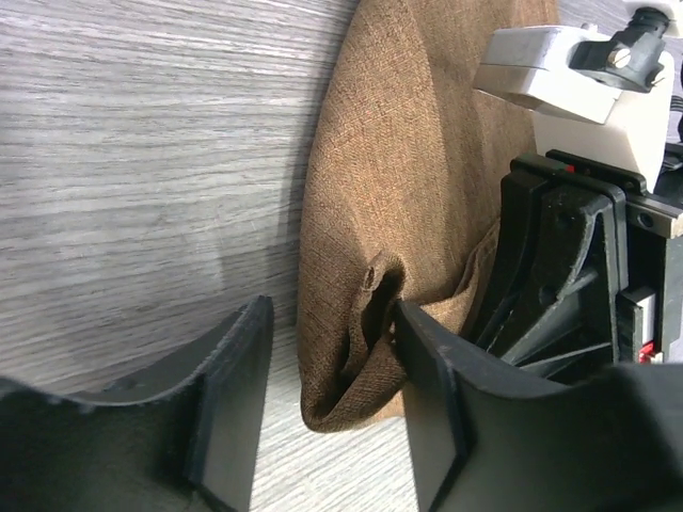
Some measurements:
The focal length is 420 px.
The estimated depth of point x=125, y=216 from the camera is 12 centimeters.
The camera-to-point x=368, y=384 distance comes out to 14 centimeters.
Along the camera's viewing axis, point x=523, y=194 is 18 centimeters out.
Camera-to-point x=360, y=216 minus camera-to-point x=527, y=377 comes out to 9 centimeters.
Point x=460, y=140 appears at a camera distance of 22 centimeters.
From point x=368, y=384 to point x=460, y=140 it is 14 centimeters.
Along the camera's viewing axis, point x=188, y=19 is 13 centimeters out.
